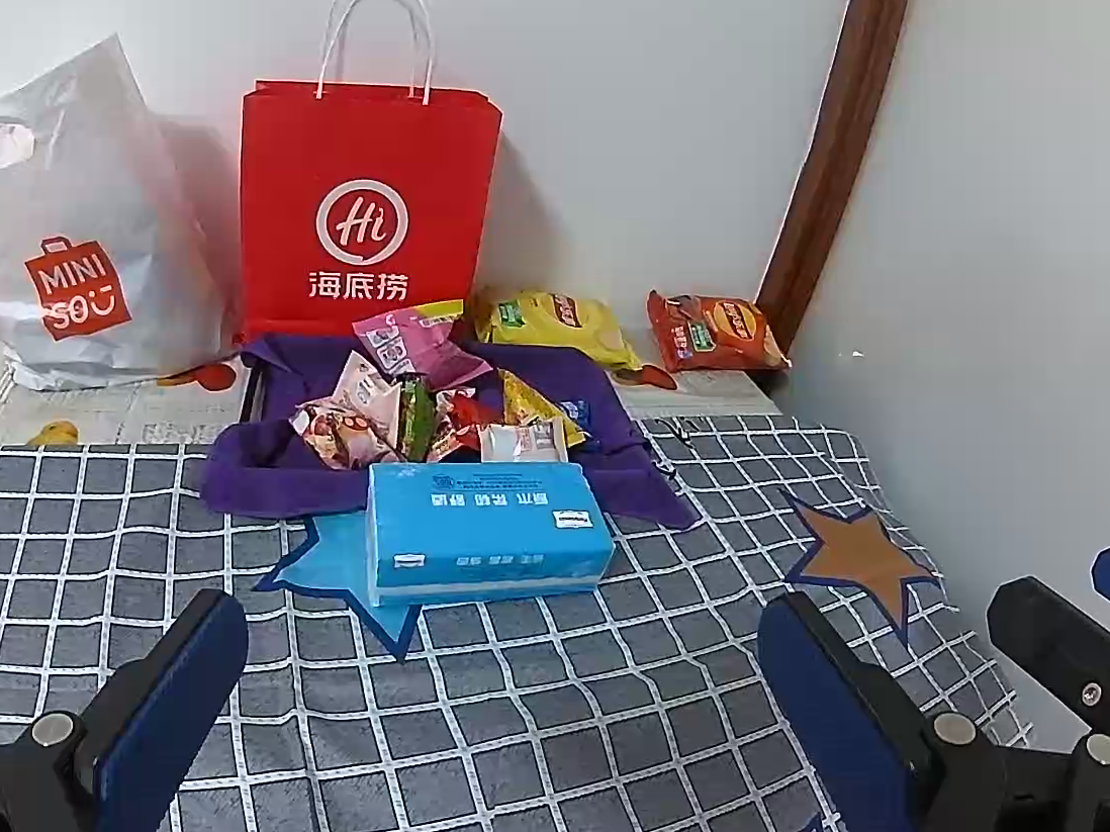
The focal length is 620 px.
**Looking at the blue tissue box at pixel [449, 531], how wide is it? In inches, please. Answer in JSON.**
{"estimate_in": 3.6}

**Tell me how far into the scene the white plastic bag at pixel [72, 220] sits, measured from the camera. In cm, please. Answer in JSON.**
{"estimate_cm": 40.7}

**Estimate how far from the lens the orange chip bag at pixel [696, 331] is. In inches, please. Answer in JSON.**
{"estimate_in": 29.4}

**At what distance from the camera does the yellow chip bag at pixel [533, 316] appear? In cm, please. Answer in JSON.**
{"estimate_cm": 67.7}

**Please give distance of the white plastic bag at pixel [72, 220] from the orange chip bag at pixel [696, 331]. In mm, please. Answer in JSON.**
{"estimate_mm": 691}

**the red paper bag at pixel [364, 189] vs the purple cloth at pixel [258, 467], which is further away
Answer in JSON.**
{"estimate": "red paper bag"}

